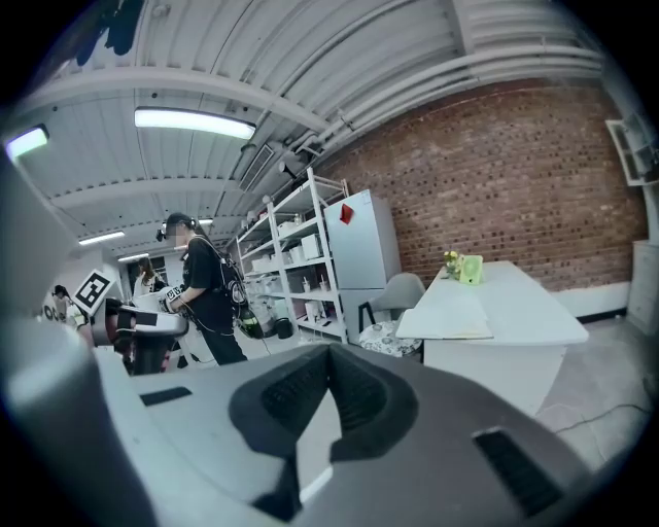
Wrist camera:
> Give the depth of the surface at (290, 139) relative to the camera. Round it.
That's 196 cm.
> From this vantage point, how far off is the surface at (215, 346)? Round it.
86 cm, roughly.
> the surface at (253, 257) vs the surface at (360, 202), which is further away
It would be the surface at (253, 257).
> Depth to the surface at (345, 257), please. Round it.
About 150 cm.
> Please report the distance between the lens and the surface at (220, 169). Round it.
Roughly 218 cm.
> 120 cm — is the surface at (406, 209) closer than that to the camera? Answer yes or no.
No.
> Q: distance between the surface at (360, 202) and the surface at (290, 139)? Round it.
That's roughly 177 cm.
> Distance from the surface at (253, 257) to the surface at (220, 169)? Round it.
Straight line: 196 cm.
